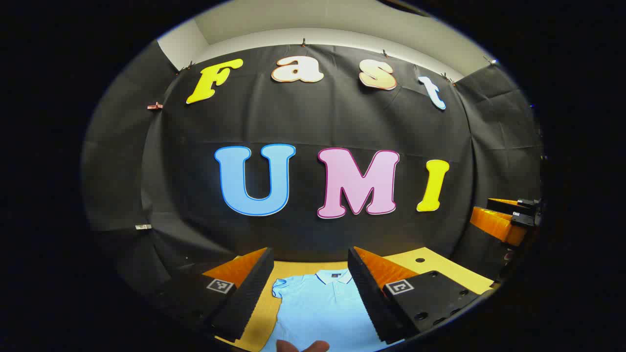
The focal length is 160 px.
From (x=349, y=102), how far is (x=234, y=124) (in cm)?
50.8

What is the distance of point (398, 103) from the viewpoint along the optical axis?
0.60m

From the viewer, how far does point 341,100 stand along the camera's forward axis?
600mm

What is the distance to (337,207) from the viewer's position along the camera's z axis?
1.981 ft

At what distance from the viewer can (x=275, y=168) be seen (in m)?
0.58

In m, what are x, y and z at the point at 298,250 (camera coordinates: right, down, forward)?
(-0.065, 0.378, 0.661)

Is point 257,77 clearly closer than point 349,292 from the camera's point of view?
No

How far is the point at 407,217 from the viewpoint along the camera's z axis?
0.62m

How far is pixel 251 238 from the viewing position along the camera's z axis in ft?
2.10

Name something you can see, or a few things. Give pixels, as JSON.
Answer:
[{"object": "shirt", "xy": [318, 308]}, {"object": "table", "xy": [440, 266]}]

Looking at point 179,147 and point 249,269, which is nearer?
point 249,269

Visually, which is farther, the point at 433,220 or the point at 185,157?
the point at 433,220

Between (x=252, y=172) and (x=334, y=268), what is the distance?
0.62m

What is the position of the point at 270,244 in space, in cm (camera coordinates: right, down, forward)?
(-19.4, 34.1, 65.1)

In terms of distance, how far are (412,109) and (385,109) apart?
0.16 meters

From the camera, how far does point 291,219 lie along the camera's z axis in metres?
0.61

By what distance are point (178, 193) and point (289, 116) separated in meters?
0.67

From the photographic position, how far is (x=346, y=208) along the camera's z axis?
608 mm
